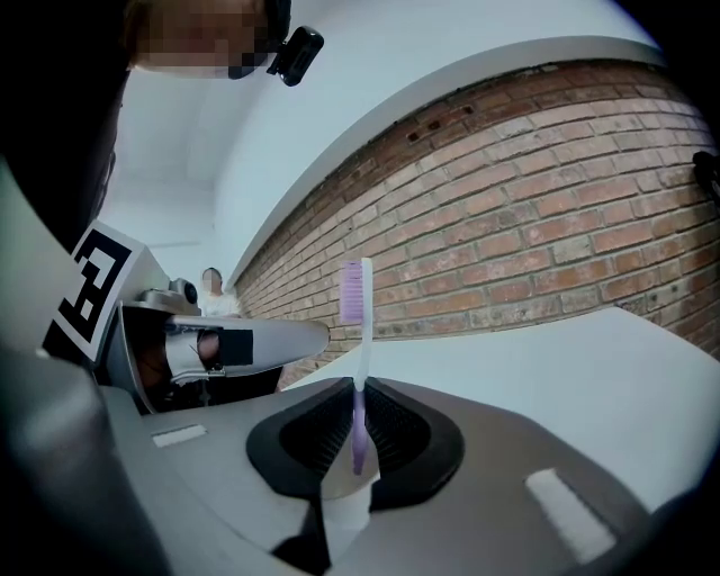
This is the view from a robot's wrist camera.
Determine whether the toothbrush at (366, 320) is positioned farther from the camera than pixel (271, 287). Return a boolean.

False

Determine whether pixel (311, 289) is positioned farther from the camera than pixel (503, 404). Return a boolean.

True

Determine whether pixel (428, 286) is positioned farther from the camera than pixel (258, 204). Return a boolean.

False

Determine whether pixel (420, 353) is positioned farther from the camera than pixel (366, 330). Return a boolean.

True

What distance is there between pixel (311, 289) and the toothbrush at (366, 320) in mm? Roughly is fine. Spell it out.

Seven hundred sixty-two millimetres

